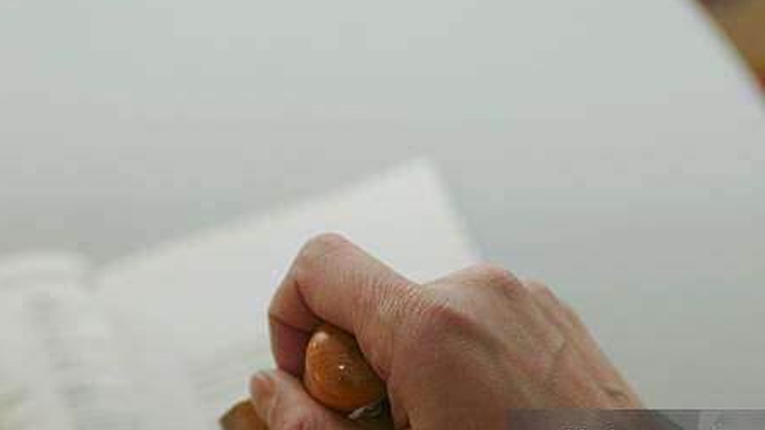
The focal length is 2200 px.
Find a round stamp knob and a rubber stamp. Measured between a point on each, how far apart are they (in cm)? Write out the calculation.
Round stamp knob: pixel (339, 372), depth ~ 68.0 cm
Rubber stamp: pixel (324, 386), depth ~ 68.5 cm
Offset in the image plane ~ 0.7 cm
Depth offset = 68.5 - 68.0 = 0.5 cm
Distance = sqrt(offset in the image plane**2 + depth offset**2) = sqrt(0.7**2 + 0.5**2) = 0.9 cm
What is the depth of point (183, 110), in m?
0.887
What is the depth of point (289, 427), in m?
0.685
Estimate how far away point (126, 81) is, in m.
0.895
